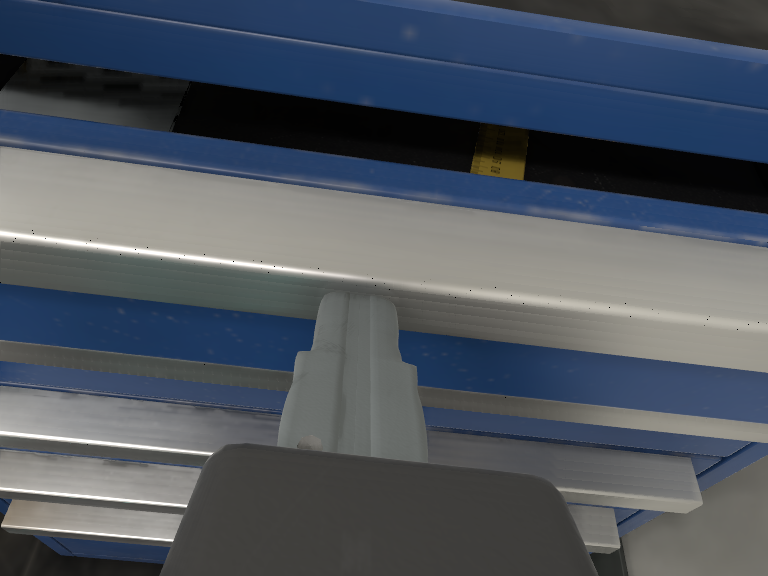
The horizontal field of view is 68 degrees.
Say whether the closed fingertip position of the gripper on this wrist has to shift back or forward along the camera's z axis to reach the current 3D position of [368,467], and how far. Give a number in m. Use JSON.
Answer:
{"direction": "back", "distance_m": 0.120}

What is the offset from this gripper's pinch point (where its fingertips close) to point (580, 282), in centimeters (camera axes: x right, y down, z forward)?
(6.6, -1.1, 0.1)

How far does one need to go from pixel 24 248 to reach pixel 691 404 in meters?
0.285

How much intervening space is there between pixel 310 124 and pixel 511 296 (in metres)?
0.250

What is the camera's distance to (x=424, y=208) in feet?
0.590

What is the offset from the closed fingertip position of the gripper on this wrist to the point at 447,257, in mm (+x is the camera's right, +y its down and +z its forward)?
(27, -18, 1)

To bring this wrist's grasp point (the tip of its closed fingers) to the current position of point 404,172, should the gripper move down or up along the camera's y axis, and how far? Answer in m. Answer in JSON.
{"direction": "up", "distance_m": 0.047}

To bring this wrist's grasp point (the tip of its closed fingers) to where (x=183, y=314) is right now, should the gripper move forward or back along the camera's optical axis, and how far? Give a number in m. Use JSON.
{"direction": "forward", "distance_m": 0.072}

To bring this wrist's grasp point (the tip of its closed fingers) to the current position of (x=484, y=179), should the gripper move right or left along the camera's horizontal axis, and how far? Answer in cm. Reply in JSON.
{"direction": "right", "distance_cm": 4.1}

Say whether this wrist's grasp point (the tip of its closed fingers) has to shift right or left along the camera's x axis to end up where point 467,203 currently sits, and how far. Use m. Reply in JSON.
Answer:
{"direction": "right", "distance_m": 0.035}

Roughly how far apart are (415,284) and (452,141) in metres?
0.242

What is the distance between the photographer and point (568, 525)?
46 millimetres

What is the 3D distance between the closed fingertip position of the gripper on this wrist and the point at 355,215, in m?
0.032

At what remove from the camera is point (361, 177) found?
7.14 inches

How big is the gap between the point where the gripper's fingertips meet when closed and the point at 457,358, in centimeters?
10.0

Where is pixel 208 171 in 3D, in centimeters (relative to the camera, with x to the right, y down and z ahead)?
(-5.4, -3.6, 17.7)

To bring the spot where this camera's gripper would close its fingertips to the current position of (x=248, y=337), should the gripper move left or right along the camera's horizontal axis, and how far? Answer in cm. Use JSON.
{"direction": "left", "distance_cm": 5.1}

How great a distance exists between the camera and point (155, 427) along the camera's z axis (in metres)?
0.389

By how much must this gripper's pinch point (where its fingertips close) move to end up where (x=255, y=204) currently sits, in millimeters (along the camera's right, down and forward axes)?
(-30, -34, 3)

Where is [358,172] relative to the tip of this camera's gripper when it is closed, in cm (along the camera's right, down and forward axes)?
(0.0, -4.6, 1.4)
